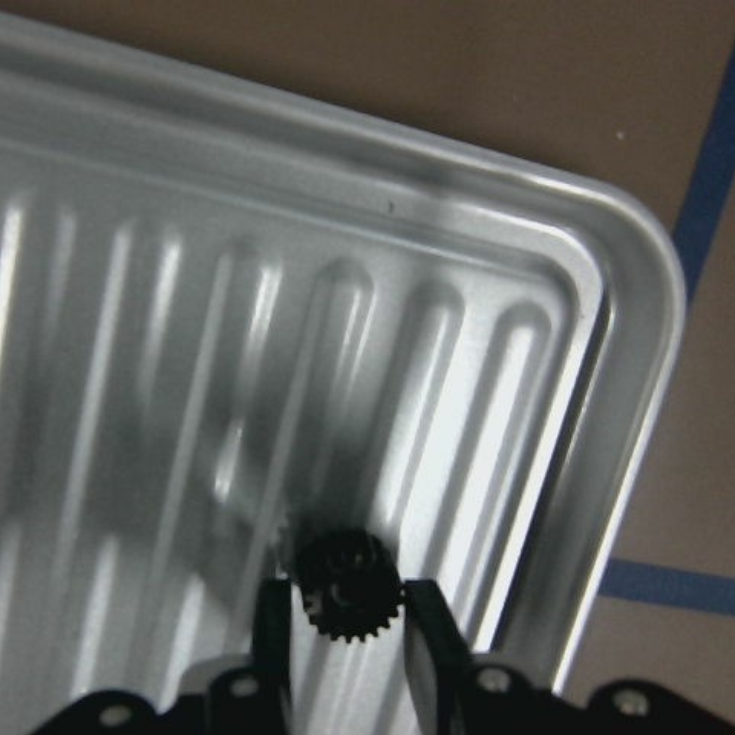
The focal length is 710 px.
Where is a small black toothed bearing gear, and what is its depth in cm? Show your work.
Pixel: (348, 578)
Edge pixels: (329, 533), (367, 634)
Apparent size = √((367 - 329)² + (634 - 533)²) = 108 px
True size ≈ 2.2 cm
Distance = focal length · true size / apparent size = 710 · 2.2 / 108 = 14.5 cm
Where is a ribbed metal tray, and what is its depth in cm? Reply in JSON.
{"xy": [144, 310], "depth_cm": 14.2}
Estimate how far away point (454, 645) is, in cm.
12.7
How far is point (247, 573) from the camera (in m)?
0.158
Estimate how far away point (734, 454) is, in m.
0.171
